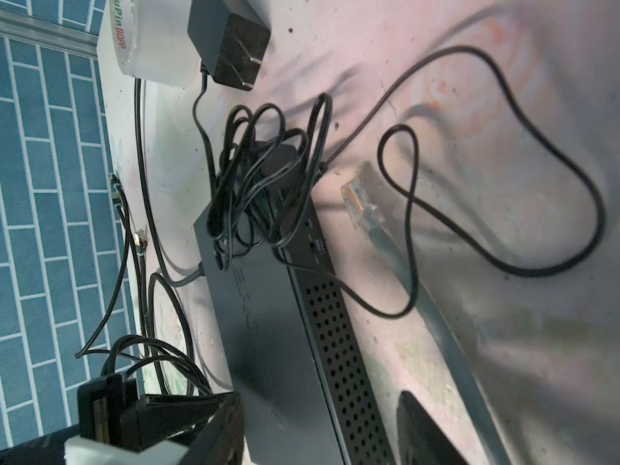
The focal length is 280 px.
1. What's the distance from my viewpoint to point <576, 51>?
approx. 2.8 in
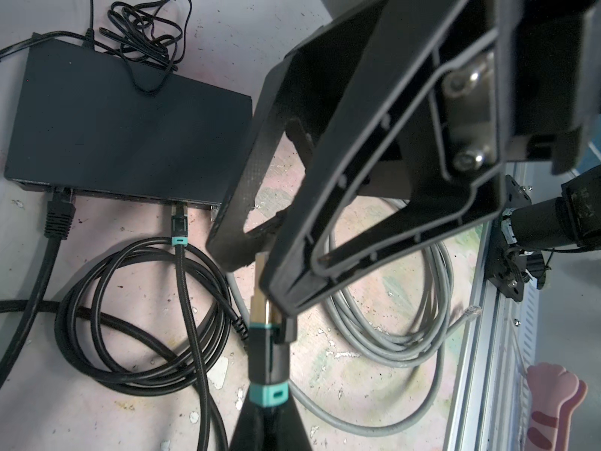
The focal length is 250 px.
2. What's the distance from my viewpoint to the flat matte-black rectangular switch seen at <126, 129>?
approx. 6.9 in
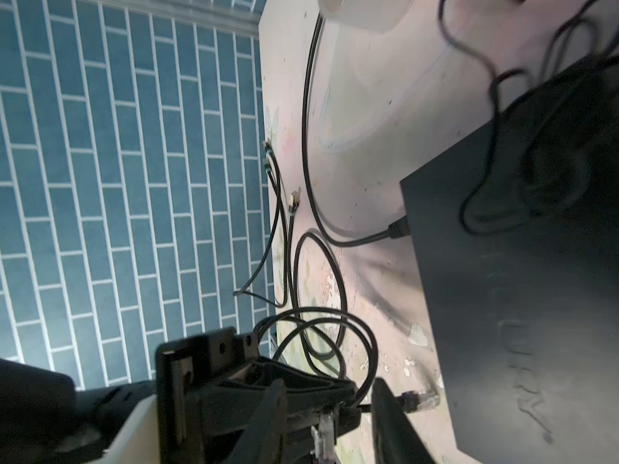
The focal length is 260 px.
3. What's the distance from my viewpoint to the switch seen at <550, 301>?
approx. 3.9 in
